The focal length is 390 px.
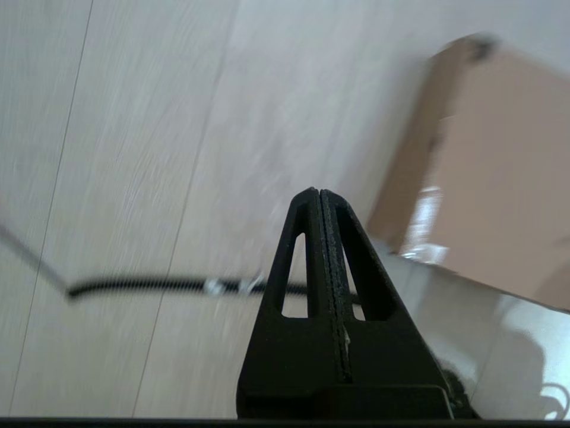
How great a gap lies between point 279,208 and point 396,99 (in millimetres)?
260

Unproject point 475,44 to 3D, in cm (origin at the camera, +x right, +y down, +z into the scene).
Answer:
(24.7, -21.8, 49.6)

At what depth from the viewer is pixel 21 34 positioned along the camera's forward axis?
568mm

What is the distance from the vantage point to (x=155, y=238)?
0.636 m

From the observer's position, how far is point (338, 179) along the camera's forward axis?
25.24 inches

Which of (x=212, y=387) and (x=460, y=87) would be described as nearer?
(x=460, y=87)

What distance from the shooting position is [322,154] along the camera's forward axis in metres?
0.632

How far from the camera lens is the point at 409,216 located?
50.5 cm

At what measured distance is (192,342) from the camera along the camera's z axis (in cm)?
66.8

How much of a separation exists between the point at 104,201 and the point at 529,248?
2.093ft

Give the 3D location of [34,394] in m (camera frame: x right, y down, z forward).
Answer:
(-0.439, 0.316, 0.664)

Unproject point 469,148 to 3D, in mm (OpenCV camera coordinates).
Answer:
(241, -85, 501)

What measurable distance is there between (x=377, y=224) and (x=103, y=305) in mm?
476

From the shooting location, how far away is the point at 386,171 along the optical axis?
0.645m

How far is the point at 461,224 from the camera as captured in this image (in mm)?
506

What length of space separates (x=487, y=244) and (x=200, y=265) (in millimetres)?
437

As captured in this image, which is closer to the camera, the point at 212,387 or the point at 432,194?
the point at 432,194

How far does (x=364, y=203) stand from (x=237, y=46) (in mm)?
323

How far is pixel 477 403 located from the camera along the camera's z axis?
2.379 feet

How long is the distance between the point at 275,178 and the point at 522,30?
1.531ft
